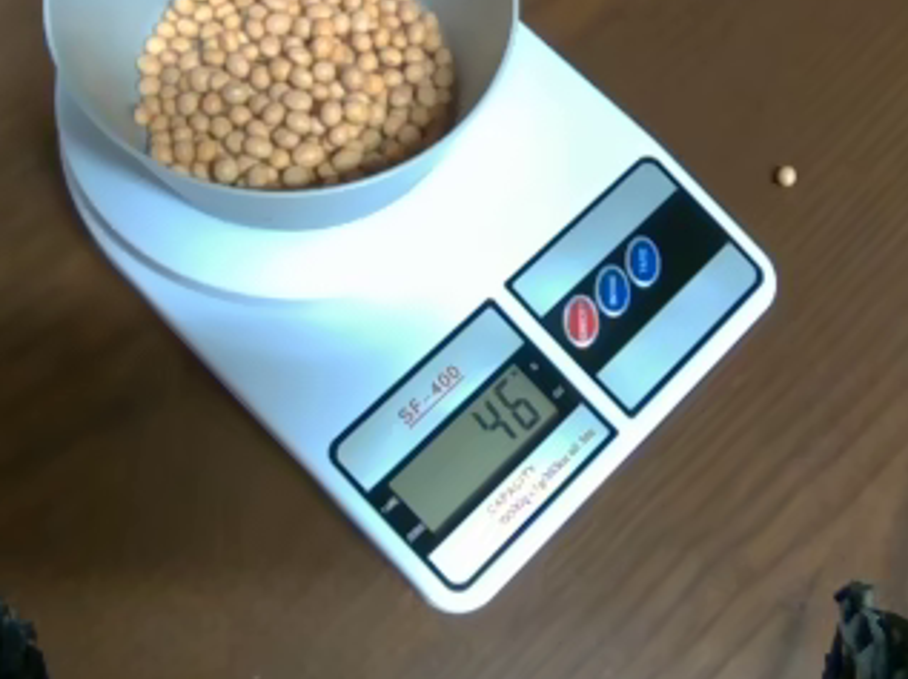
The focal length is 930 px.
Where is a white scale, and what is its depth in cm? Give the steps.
Pixel: (462, 342)
Endpoints: (230, 388), (569, 67)
Apparent size = sqrt((569 - 230)**2 + (388 - 67)**2) = 467 px
Actual size ~ 15.2 cm
Depth = focal length * actual size / apparent size = 930 * 15.2 / 467 = 30.3 cm
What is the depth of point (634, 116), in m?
0.331
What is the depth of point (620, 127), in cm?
30.5
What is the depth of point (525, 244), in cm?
28.8
